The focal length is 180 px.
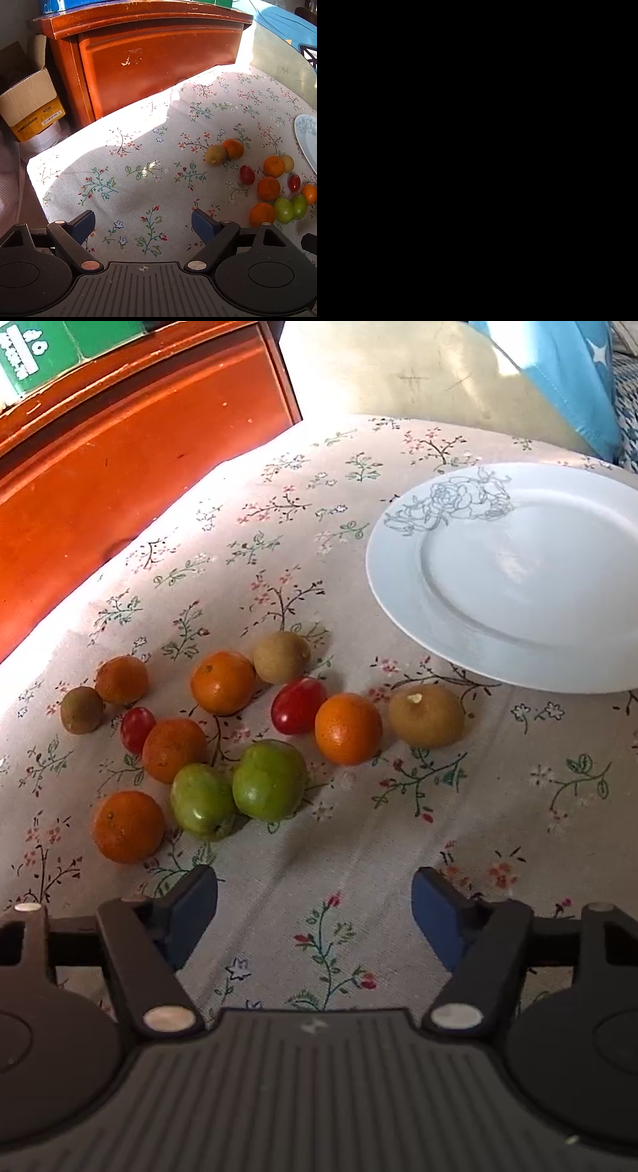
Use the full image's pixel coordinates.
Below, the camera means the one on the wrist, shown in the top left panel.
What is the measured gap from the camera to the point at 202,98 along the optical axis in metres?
0.326

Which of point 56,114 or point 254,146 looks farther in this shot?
point 56,114

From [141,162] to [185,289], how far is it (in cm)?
18.9

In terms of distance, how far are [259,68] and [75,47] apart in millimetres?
482

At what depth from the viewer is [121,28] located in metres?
0.199

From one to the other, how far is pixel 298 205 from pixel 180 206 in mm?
159

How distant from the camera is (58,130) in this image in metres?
0.385

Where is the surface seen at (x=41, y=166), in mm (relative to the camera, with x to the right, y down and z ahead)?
(-162, 9, 215)

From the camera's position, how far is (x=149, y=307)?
3.9 cm

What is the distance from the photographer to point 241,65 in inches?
16.91

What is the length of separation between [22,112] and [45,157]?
5.73 inches

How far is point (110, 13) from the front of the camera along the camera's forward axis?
0.162 meters

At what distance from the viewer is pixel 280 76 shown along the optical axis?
0.385m

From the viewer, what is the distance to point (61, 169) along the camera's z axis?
214 mm

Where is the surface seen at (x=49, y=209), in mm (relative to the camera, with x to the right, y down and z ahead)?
(-127, 59, 180)

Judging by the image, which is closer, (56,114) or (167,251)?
(167,251)

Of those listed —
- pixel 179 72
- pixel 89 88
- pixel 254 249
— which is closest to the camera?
pixel 254 249
